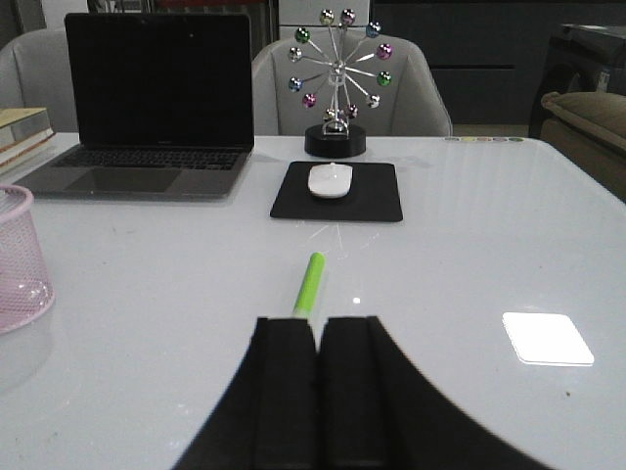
| measured depth of the spot at pixel (409,420) | 7.8 centimetres. |
| depth at the spot at pixel (416,68) | 98.7 centimetres. |
| the spot at pixel (156,118) distance from lens | 81.4 centimetres. |
| estimated depth of the green marker @ (309,283) | 44.5 centimetres. |
| camera depth of the spot at pixel (302,253) | 51.5 centimetres. |
| depth reading for the spot at pixel (309,119) | 102.3 centimetres. |
| viewer distance to the spot at pixel (159,291) | 45.4 centimetres. |
